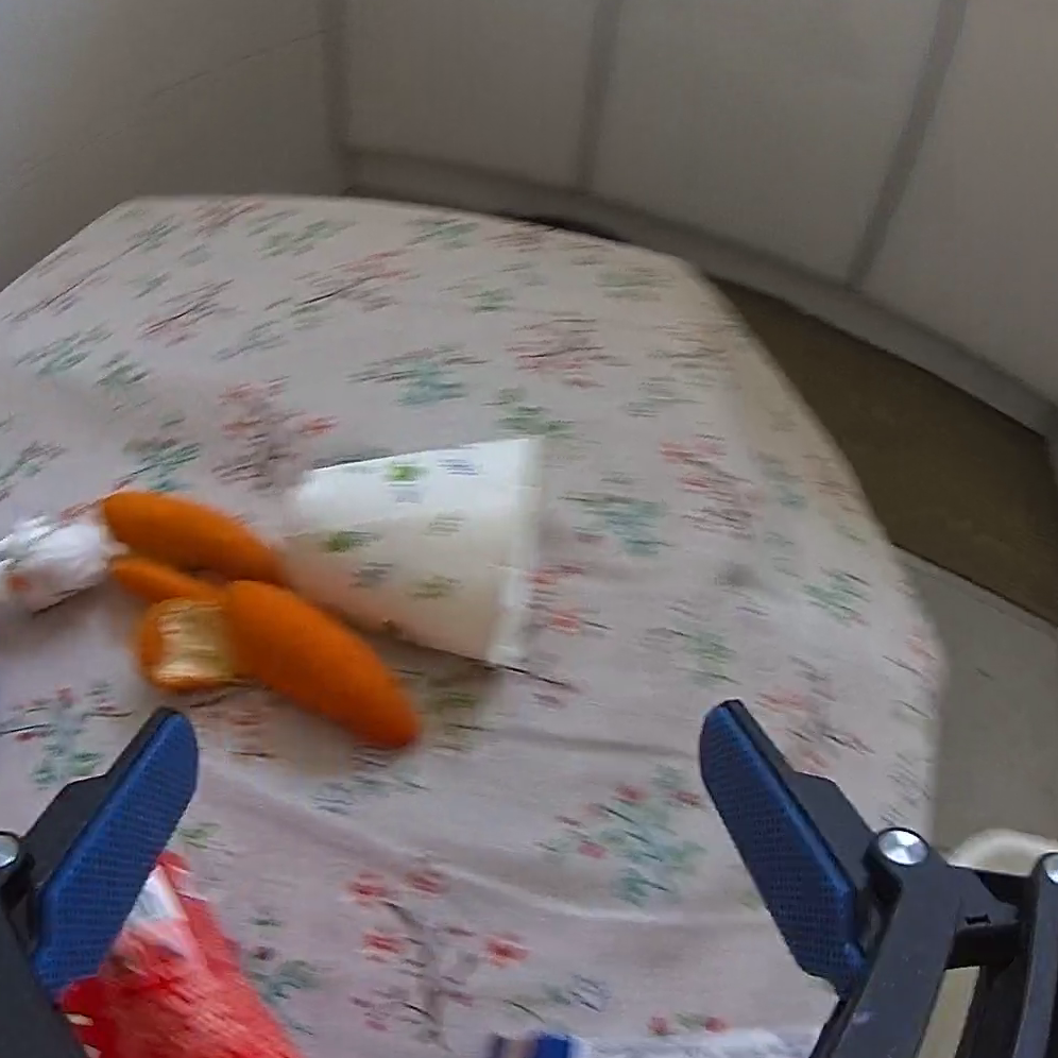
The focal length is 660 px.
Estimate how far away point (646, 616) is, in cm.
23.3
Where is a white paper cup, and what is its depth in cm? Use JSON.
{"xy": [430, 545], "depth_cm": 20.6}
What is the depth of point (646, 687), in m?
0.216
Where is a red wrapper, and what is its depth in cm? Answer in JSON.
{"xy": [186, 1034], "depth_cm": 10.0}
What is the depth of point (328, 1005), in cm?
15.4
